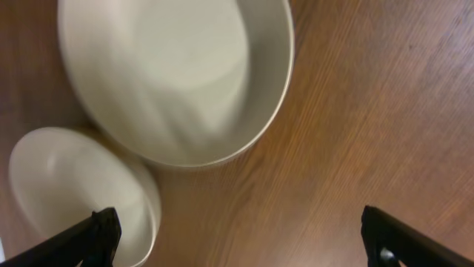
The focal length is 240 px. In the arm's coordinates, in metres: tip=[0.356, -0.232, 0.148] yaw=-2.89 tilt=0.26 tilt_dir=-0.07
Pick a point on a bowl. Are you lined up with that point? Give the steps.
Bowl: at (178, 64)
Spot straight below the gripper: (273, 120)
Offset right in the image ≈ -0.097 m
Offset up in the image ≈ 0.047 m
Image right, in the arm's axes = (cos(yaw), sin(yaw)) = (cos(-2.89), sin(-2.89)) = (-0.969, -0.249)
Image up, in the arm's axes = (-sin(yaw), cos(yaw)) = (0.249, -0.969)
Move = offset right × image right + offset up × image up = -0.097 × (-0.969, -0.249) + 0.047 × (0.249, -0.969) = (0.106, -0.021) m
Goal = tip + move = (0.356, -0.232) + (0.106, -0.021) = (0.462, -0.253) m
Length of the move = √(0.106² + (-0.021)²) = 0.108 m
Lined up (within 0.02 m)? 0.108 ≥ 0.02, so no
